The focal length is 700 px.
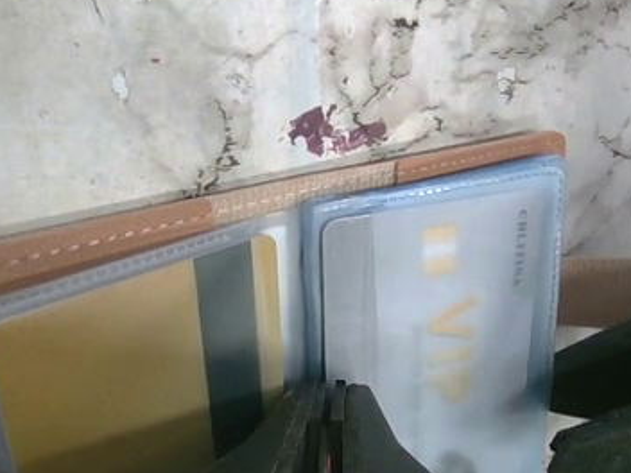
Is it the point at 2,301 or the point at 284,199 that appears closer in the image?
the point at 2,301

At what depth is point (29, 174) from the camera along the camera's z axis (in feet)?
0.352

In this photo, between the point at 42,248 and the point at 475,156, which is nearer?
the point at 42,248

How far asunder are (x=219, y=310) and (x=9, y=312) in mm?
36

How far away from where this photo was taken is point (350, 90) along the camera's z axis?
5.63 inches

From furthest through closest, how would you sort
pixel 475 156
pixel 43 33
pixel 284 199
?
pixel 475 156 > pixel 284 199 > pixel 43 33

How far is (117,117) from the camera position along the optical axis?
0.114m

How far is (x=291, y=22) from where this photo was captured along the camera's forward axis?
131 mm

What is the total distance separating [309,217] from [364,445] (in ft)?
0.171

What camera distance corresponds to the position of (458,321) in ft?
0.519

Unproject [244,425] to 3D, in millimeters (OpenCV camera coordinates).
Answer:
(-14, 37, 136)

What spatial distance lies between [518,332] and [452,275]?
0.088ft

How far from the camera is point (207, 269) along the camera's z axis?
12.7 centimetres

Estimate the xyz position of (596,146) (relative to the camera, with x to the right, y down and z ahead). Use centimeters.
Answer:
(8.4, -2.7, 20.8)

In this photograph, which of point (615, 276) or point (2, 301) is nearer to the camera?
point (2, 301)

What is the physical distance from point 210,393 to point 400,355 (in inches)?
1.78

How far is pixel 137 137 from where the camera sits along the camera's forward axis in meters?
0.117

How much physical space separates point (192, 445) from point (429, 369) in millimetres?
58

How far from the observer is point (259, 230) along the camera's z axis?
135 millimetres

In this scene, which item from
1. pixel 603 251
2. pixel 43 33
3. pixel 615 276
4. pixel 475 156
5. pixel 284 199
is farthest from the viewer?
pixel 603 251

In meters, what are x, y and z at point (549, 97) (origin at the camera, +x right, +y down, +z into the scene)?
(0.062, -0.037, 0.187)

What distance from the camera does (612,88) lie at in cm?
20.6

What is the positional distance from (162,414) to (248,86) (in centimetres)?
6.0
